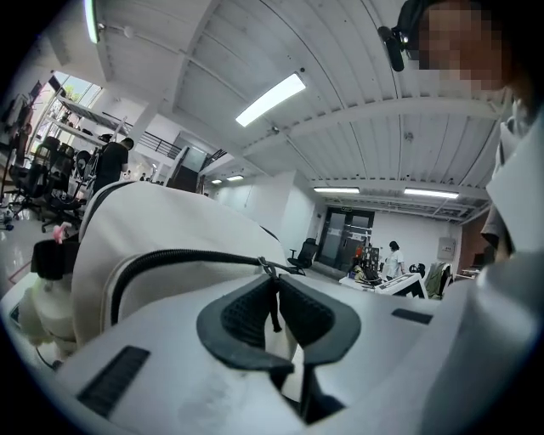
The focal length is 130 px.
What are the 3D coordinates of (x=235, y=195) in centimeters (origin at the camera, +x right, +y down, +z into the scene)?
(-149.6, -75.2, 499.1)

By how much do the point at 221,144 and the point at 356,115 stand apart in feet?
9.354

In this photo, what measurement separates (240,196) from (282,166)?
80.62 inches

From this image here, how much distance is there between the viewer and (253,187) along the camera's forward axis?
445.3 centimetres

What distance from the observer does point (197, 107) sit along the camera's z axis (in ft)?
6.309

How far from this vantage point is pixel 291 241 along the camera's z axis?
141.52 inches

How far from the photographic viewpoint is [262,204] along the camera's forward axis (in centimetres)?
391.2

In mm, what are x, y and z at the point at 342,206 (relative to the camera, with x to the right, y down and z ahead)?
(2698, -301, 4672)

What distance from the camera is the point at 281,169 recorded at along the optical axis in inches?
144.70

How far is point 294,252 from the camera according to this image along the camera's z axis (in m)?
3.726

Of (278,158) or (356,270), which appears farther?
(278,158)

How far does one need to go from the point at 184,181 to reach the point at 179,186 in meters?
0.368

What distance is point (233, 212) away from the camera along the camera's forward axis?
252 mm

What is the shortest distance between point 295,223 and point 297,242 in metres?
0.605

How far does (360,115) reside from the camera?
1206 millimetres

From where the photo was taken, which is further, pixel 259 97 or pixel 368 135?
pixel 368 135

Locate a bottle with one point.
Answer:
(47,293)

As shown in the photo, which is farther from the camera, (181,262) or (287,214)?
(287,214)
